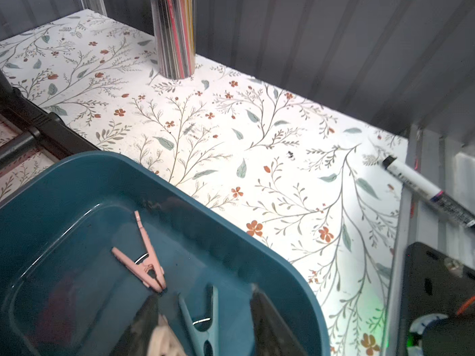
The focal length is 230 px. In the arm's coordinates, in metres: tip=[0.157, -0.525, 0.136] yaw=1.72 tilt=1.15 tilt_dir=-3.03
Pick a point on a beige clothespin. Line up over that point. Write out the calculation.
Beige clothespin: pixel (161, 346)
Going straight down, the gripper lands at: (197, 336)
Error right in the image ~ -0.016 m
Error up in the image ~ -0.014 m
Image right, in the arm's axes = (cos(yaw), sin(yaw)) = (cos(1.72), sin(1.72)) = (-0.149, 0.989)
Image up, in the arm's axes = (-sin(yaw), cos(yaw)) = (-0.989, -0.149)
Move = error right * image right + error up * image up = -0.016 * (-0.149, 0.989) + (-0.014) * (-0.989, -0.149) = (0.016, -0.014) m
Target = tip + move = (0.157, -0.525) + (0.016, -0.014) = (0.173, -0.539) m
Length of the move = sqrt(0.016**2 + (-0.014)**2) = 0.021 m
Lined up before moving (within 0.02 m)? 0.021 >= 0.02, so no
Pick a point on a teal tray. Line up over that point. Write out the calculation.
Teal tray: pixel (232, 229)
Going straight down, the gripper lands at: (197, 336)
Error right in the image ~ 0.024 m
Error up in the image ~ 0.058 m
Image right, in the arm's axes = (cos(yaw), sin(yaw)) = (cos(1.72), sin(1.72)) = (-0.149, 0.989)
Image up, in the arm's axes = (-sin(yaw), cos(yaw)) = (-0.989, -0.149)
Move = error right * image right + error up * image up = 0.024 * (-0.149, 0.989) + 0.058 * (-0.989, -0.149) = (-0.061, 0.015) m
Target = tip + move = (0.157, -0.525) + (-0.061, 0.015) = (0.096, -0.510) m
Length of the move = sqrt((-0.061)**2 + 0.015**2) = 0.063 m
Lined up before moving (within 0.02 m)? 0.063 >= 0.02, so no
